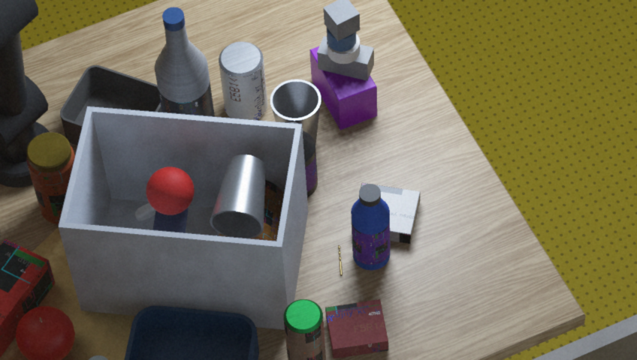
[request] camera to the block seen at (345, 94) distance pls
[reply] It's about 2.86 meters away.
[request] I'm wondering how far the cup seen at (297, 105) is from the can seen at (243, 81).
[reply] About 0.09 meters, straight-line.
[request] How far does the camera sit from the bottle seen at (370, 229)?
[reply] Roughly 2.69 meters from the viewpoint.
